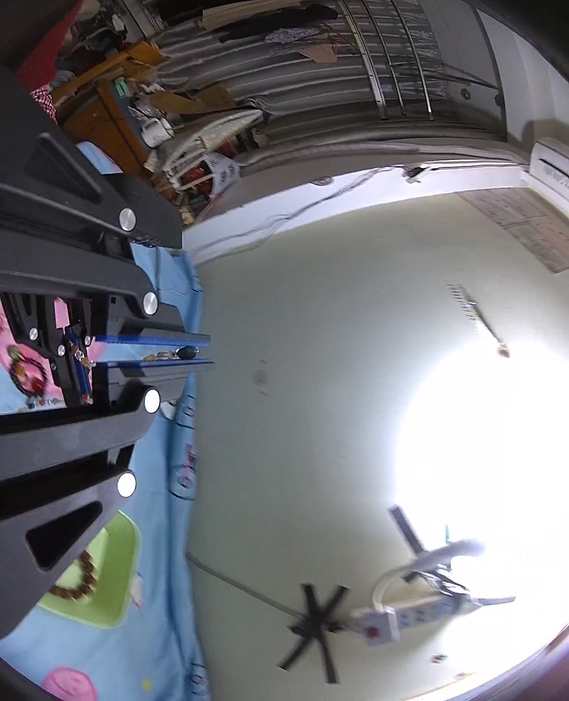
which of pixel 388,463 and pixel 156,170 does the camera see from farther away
Pixel 156,170
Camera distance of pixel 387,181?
Approximately 74.7 centimeters
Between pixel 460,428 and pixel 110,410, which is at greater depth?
Pixel 460,428
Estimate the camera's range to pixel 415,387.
Approximately 44.2 centimeters
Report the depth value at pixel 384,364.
Approximately 49.1 centimeters
